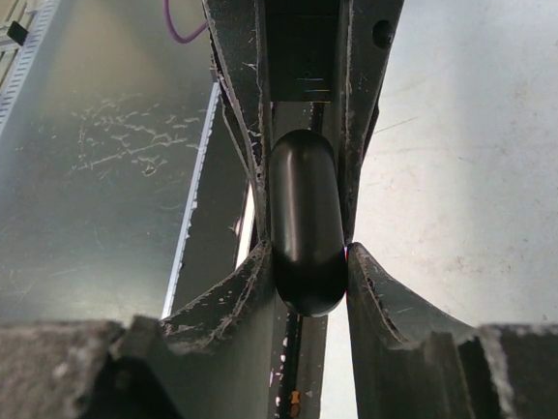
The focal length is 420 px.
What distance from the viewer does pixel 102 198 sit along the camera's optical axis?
0.496 m

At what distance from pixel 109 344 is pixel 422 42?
0.463 metres

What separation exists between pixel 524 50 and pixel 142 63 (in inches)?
18.18

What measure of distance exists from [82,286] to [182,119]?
0.214m

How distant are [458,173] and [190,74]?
346 mm

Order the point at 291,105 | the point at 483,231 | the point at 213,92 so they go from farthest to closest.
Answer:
1. the point at 213,92
2. the point at 291,105
3. the point at 483,231

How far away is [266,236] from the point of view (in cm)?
15.8

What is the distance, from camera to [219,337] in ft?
0.236

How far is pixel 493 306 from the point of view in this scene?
0.309 m

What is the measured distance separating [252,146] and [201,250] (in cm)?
28.1

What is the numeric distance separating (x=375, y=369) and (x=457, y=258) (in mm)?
292

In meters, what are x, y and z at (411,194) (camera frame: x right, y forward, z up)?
(0.120, 0.368, 0.014)

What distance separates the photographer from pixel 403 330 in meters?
0.072

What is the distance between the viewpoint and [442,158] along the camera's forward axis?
369 mm

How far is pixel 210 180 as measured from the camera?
44.9 centimetres

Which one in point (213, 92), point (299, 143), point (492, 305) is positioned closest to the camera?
point (299, 143)

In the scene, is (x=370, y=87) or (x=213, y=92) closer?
(x=370, y=87)

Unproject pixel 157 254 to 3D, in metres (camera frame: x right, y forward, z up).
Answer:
(-0.124, 0.439, -0.045)

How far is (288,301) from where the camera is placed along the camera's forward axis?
0.446ft

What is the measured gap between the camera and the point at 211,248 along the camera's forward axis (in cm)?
41.7

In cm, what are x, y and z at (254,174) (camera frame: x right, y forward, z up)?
(-0.9, 15.8, 1.3)

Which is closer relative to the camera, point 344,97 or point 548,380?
point 548,380

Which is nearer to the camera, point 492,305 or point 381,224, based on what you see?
point 492,305
